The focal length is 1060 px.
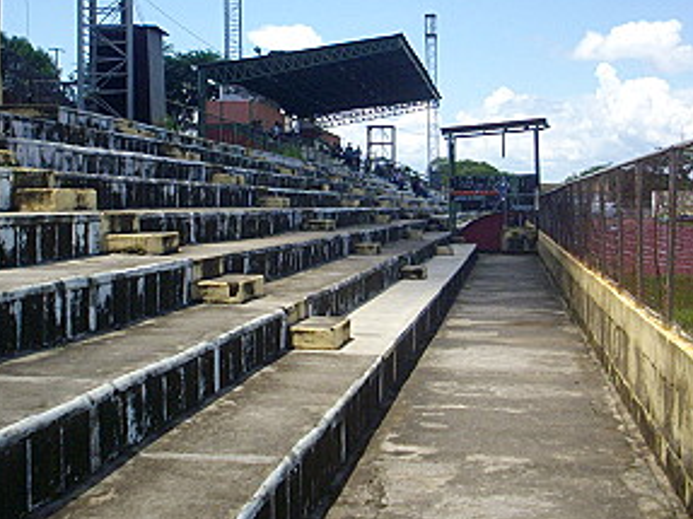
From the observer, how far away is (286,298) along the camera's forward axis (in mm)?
7438

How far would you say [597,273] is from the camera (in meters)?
10.8

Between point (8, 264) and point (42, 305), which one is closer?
point (42, 305)

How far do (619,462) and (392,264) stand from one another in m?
7.89

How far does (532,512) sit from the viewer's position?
4740mm

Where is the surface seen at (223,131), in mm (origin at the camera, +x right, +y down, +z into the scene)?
(-2596, -2699, 22144)

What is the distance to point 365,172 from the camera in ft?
133

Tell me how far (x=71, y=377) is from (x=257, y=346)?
210 centimetres

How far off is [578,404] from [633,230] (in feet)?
4.20

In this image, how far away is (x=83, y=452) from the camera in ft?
11.6

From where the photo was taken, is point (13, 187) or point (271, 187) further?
point (271, 187)

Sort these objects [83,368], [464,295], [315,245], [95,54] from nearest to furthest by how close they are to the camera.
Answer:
[83,368], [315,245], [464,295], [95,54]

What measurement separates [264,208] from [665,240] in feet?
24.0

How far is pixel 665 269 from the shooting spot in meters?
5.84

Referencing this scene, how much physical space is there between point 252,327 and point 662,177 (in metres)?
2.46

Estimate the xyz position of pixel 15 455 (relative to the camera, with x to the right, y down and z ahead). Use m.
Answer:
(-0.94, 0.55, 3.02)

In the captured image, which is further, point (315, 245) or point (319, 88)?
point (319, 88)

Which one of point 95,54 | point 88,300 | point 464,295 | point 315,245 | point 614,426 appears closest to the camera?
point 88,300

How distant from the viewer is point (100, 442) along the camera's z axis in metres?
3.67

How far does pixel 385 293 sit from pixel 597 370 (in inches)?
128

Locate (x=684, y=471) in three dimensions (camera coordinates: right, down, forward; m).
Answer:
(1.51, 0.94, 4.88)

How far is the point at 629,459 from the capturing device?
5848 mm

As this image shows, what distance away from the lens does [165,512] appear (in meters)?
3.27
